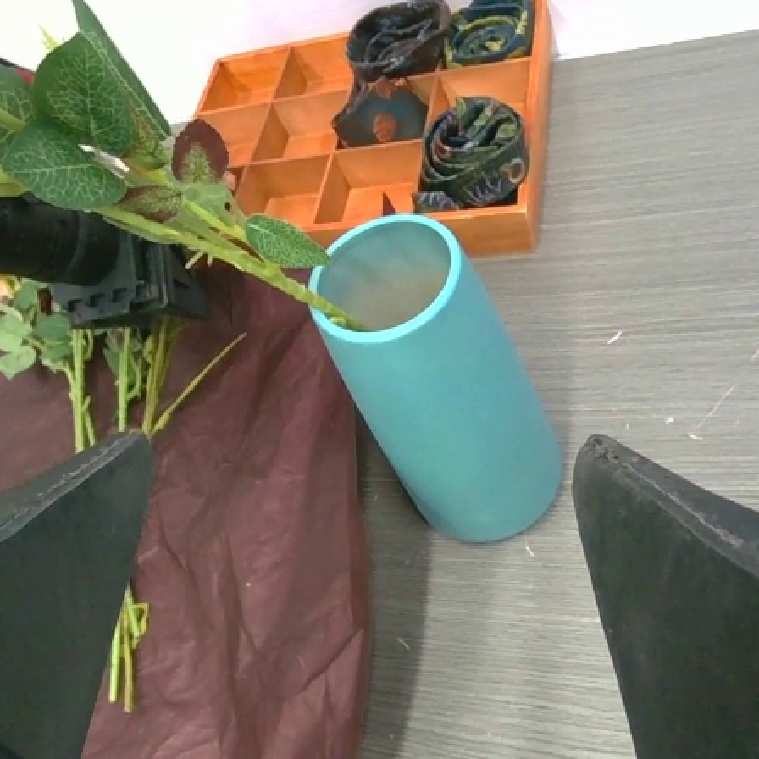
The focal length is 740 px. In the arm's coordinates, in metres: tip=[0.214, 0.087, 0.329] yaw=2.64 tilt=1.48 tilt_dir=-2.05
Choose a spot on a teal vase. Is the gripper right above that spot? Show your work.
Teal vase: pixel (431, 368)
Going straight down, the gripper lands at: (556, 708)
Offset right in the image ~ -0.013 m
Offset up in the image ~ 0.105 m
Image right, in the arm's axes = (cos(yaw), sin(yaw)) = (cos(2.64), sin(2.64)) = (-0.877, 0.481)
Image up, in the arm's axes = (-sin(yaw), cos(yaw)) = (-0.481, -0.877)
Move = offset right * image right + offset up * image up = -0.013 * (-0.877, 0.481) + 0.105 * (-0.481, -0.877) = (-0.039, -0.098) m
Goal = tip + move = (0.214, 0.087) + (-0.039, -0.098) = (0.175, -0.011) m
Distance to move = sqrt((-0.039)**2 + (-0.098)**2) = 0.105 m
Lined up (within 0.02 m)? 0.105 >= 0.02, so no
